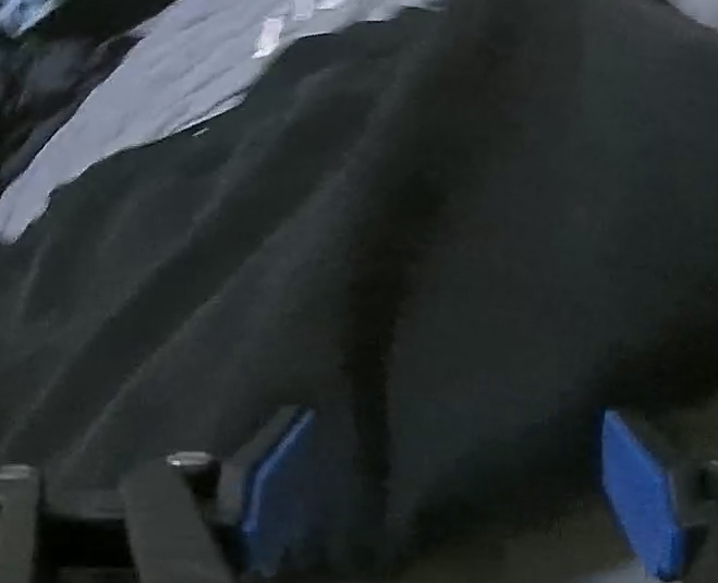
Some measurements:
1. Please tell me whether the surface at (x=657, y=365) or the surface at (x=386, y=418) is farther from the camera. Tell me briefly.
The surface at (x=386, y=418).
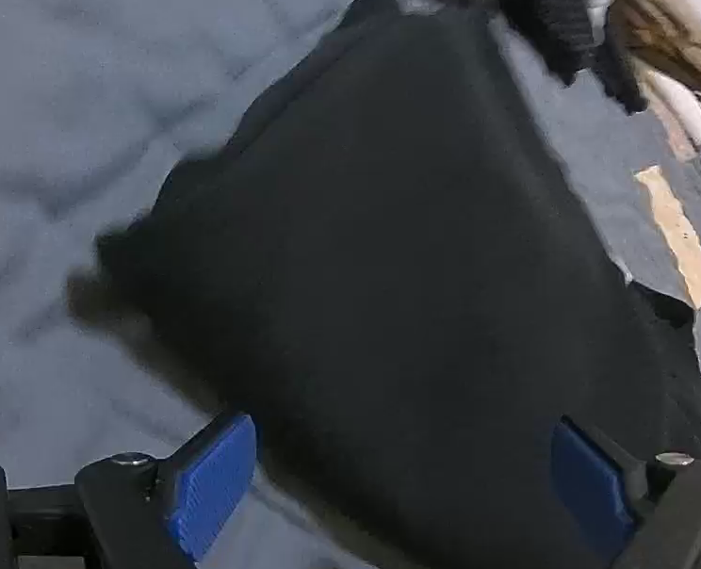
2. Please tell me whether the surface at (x=73, y=29) or the surface at (x=607, y=241) is farther from the camera. Tell me briefly.
The surface at (x=607, y=241).
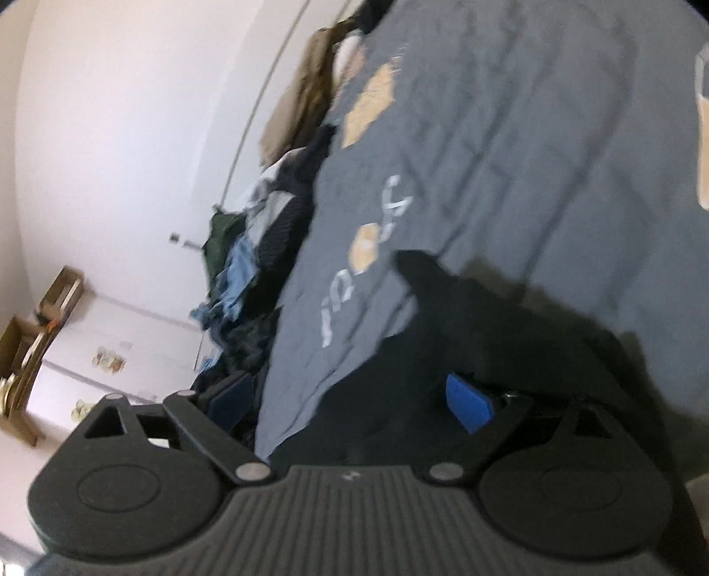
3. Please tell me whether the surface at (x=388, y=303) or the surface at (x=81, y=353) is farther from the camera. Tell me briefly.
The surface at (x=81, y=353).
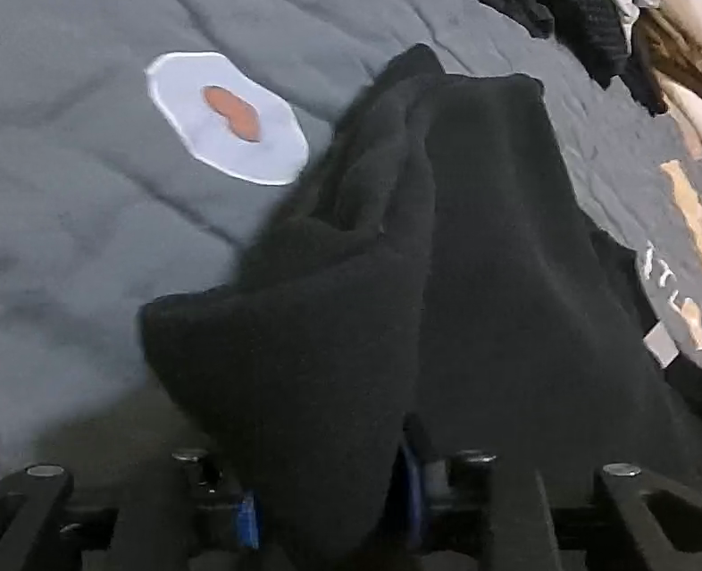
4. Please tell me whether the surface at (x=428, y=37) or the surface at (x=204, y=240) is farther from the camera. Tell me briefly.
The surface at (x=428, y=37).
